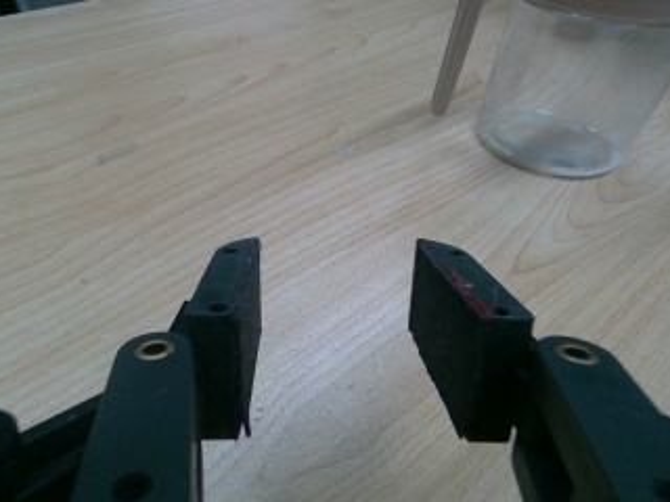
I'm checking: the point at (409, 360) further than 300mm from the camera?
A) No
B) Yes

A

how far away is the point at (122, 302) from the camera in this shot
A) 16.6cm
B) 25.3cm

A

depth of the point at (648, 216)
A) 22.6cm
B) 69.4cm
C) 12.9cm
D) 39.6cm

A

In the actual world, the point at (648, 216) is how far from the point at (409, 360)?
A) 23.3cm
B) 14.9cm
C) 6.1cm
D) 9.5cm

B

